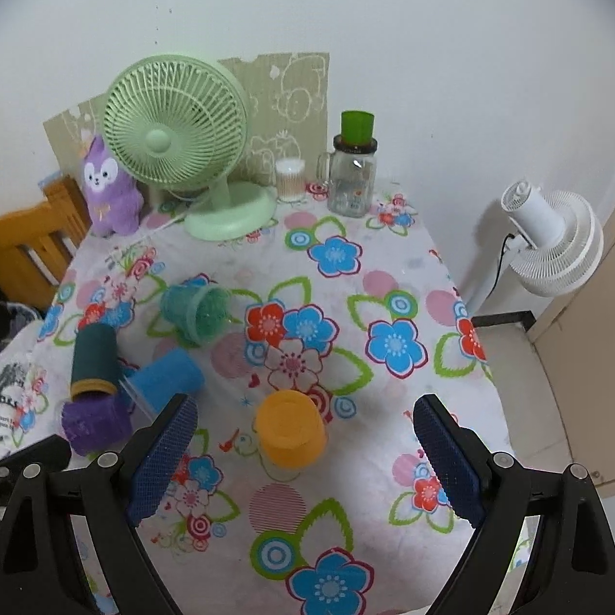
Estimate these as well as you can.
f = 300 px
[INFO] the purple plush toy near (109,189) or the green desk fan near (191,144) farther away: purple plush toy
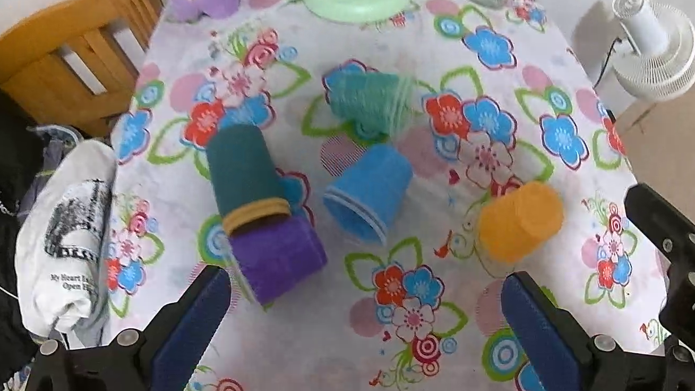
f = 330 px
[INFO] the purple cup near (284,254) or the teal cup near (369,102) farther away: teal cup
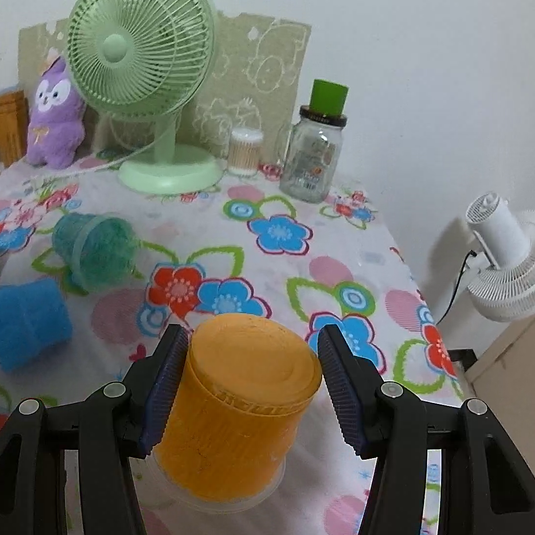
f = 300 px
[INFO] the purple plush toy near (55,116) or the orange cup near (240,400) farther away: purple plush toy
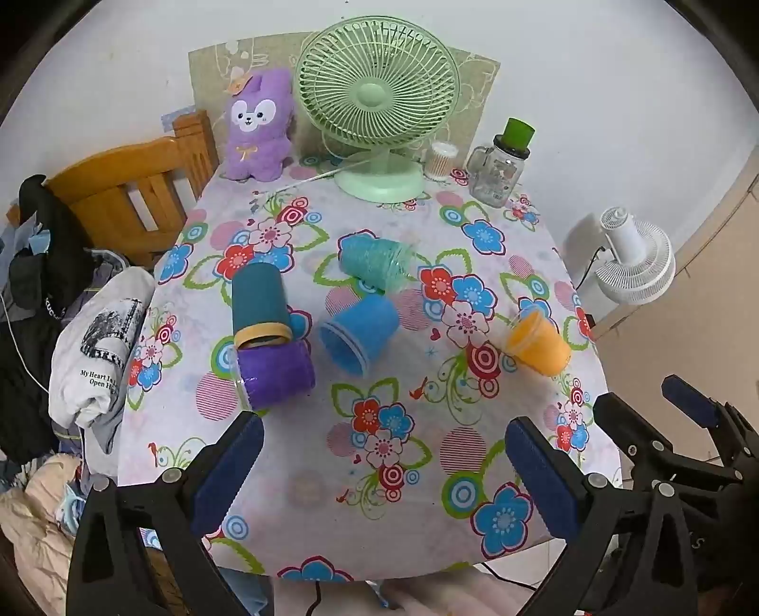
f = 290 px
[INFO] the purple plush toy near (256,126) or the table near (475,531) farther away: purple plush toy
